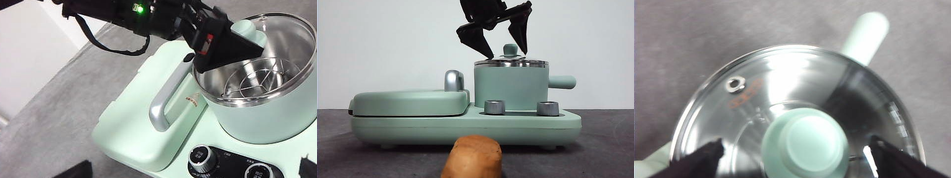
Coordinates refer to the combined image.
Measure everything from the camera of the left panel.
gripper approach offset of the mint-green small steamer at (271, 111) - 19 cm.
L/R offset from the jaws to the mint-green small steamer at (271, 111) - Right by 9 cm.
